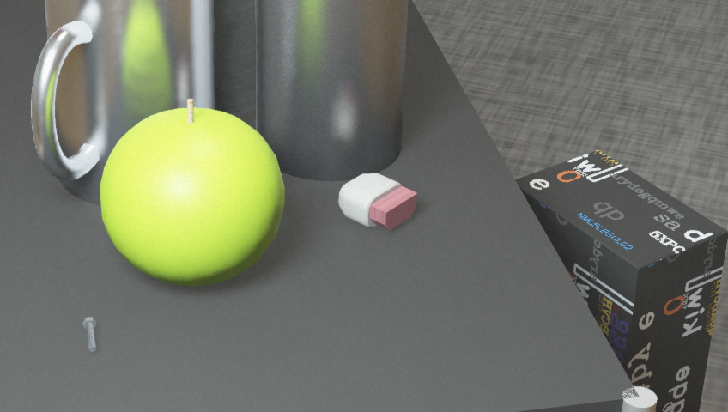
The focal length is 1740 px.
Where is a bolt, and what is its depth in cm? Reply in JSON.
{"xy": [90, 332], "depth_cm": 70.2}
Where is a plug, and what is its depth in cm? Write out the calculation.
Location: (377, 201)
Endpoints: (342, 187), (410, 217)
Size in the image = sqrt((410 - 342)^2 + (217 - 187)^2) = 74 px
Physical size: about 3.3 cm
Distance = focal length * physical size / size in the image = 1740 * 3.3 / 74 = 77.6 cm
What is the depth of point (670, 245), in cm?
85.1
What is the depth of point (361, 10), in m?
0.773
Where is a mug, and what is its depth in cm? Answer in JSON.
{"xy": [115, 78], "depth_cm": 75.5}
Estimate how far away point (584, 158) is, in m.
0.922
